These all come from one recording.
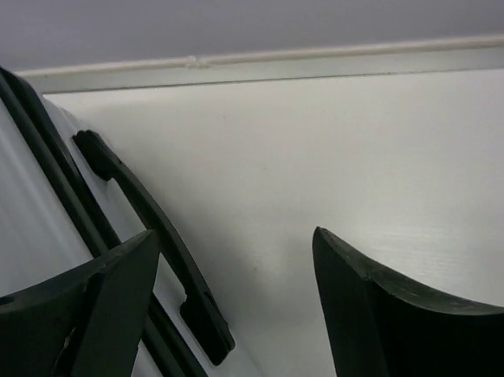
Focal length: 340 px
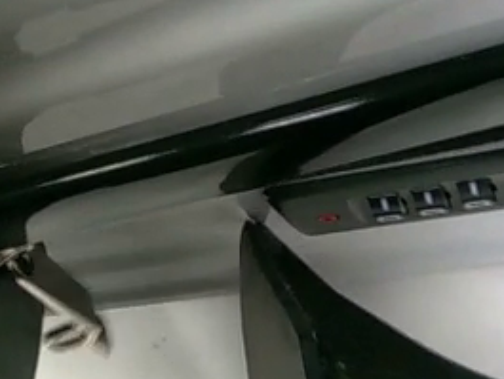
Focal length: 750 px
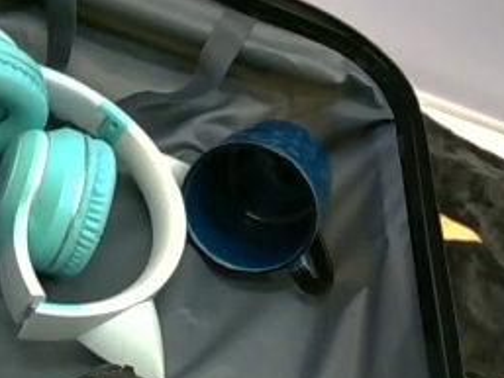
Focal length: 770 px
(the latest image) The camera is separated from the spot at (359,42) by sixty centimetres.
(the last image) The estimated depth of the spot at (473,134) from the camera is eighty-two centimetres.
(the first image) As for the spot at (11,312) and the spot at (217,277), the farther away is the spot at (217,277).
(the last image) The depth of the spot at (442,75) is eighty-two centimetres.
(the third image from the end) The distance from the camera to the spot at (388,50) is thirty-three centimetres.
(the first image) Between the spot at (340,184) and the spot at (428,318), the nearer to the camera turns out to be the spot at (428,318).
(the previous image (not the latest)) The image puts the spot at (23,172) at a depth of twelve centimetres.
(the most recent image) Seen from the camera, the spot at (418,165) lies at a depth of fifty-three centimetres.
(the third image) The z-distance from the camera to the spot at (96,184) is forty-five centimetres.
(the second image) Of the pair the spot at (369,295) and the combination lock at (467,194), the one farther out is the spot at (369,295).
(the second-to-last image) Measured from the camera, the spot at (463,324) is nineteen centimetres away.
